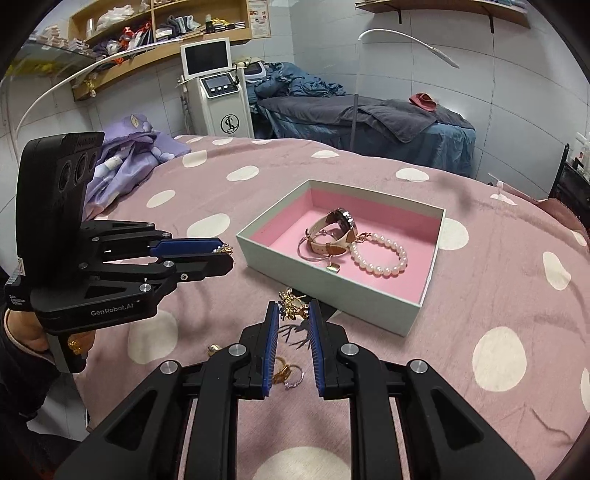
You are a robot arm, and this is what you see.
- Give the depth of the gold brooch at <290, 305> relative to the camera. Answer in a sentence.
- The camera is separated from the gold brooch at <290, 305> by 13.8cm.
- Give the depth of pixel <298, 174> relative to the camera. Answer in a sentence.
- The camera is separated from pixel <298, 174> by 43.2cm.
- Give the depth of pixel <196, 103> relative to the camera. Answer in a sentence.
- The camera is separated from pixel <196, 103> by 114.9cm.
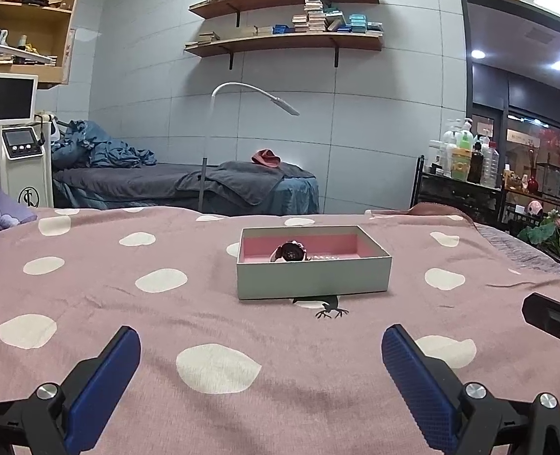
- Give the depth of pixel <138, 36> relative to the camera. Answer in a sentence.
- The camera is separated from pixel <138, 36> by 200.5cm.
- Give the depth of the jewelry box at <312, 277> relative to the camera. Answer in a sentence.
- The camera is separated from the jewelry box at <312, 277> by 37.1cm.
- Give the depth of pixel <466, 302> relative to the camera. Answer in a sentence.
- The camera is separated from pixel <466, 302> by 33.2cm.
